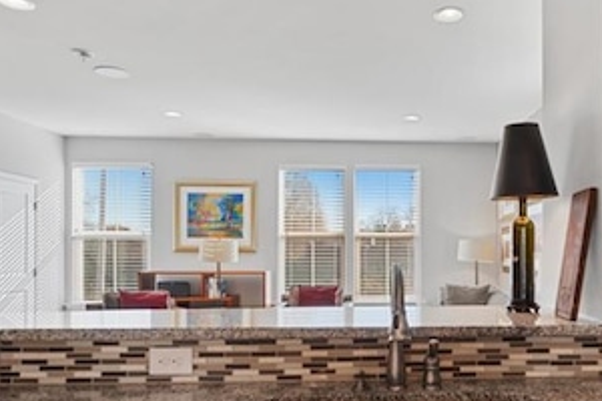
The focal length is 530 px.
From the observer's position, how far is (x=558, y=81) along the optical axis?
178 cm

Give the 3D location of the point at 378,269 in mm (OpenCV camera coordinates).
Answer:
(1057, 918, 6768)

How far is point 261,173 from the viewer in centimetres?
693

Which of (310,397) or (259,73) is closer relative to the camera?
(310,397)

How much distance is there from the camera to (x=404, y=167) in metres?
6.75

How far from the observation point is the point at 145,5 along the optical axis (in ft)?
10.5

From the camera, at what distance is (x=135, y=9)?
325cm

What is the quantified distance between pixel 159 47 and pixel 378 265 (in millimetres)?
3981

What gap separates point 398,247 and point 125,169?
141 inches

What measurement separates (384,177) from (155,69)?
338 centimetres

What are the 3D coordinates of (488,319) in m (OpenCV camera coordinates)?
(0.58, 0.37, 1.52)

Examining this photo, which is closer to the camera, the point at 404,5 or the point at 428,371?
the point at 428,371

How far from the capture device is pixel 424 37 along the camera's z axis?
11.0ft

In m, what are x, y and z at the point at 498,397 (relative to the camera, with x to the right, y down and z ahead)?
(0.52, 0.52, 1.28)

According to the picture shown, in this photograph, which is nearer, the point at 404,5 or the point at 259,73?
the point at 404,5

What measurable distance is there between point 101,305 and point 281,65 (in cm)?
381

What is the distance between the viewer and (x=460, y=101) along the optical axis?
474 cm

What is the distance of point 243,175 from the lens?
6.95 meters

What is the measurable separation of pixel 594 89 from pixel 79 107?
202 inches

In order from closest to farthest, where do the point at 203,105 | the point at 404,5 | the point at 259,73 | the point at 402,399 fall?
the point at 402,399, the point at 404,5, the point at 259,73, the point at 203,105

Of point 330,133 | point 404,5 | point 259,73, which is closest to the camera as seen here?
point 404,5

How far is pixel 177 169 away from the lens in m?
7.05

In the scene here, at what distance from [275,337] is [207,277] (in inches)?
203
